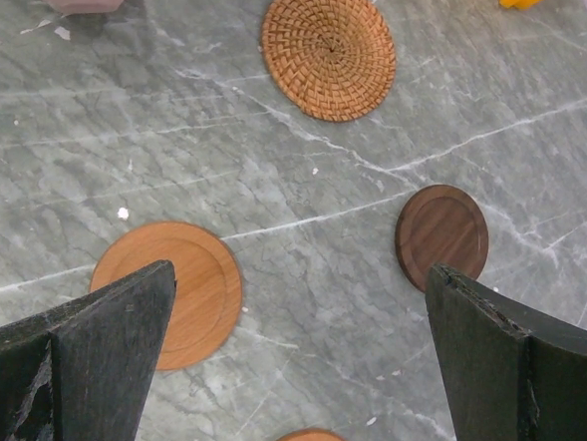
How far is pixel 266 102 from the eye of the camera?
302mm

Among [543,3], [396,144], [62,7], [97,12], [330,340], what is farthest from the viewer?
[543,3]

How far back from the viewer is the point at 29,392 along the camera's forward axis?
78 mm

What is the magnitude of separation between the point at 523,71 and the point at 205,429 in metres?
0.397

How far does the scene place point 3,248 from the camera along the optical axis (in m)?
0.246

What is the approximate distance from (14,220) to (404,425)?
297 millimetres

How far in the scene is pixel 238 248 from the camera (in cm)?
29.0

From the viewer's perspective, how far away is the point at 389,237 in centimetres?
32.9

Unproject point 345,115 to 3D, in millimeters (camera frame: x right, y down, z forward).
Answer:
(39, -77, 316)

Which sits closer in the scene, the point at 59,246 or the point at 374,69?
the point at 59,246

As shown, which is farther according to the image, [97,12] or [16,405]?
[97,12]

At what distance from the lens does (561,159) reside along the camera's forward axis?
0.398m

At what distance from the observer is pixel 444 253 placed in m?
0.339

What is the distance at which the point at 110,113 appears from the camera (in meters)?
0.268

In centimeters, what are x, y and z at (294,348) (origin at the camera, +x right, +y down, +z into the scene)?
(0.1, 8.8, 29.9)

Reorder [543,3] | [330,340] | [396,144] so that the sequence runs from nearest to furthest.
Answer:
[330,340] < [396,144] < [543,3]

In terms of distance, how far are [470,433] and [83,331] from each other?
94 mm

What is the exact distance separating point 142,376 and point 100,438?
2.4cm

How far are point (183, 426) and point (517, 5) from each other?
17.19 inches

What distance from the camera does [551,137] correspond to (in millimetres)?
395

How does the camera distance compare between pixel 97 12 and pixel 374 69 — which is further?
pixel 374 69

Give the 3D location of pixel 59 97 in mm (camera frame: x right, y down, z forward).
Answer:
(-137, -72, 259)

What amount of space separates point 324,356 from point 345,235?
87 millimetres
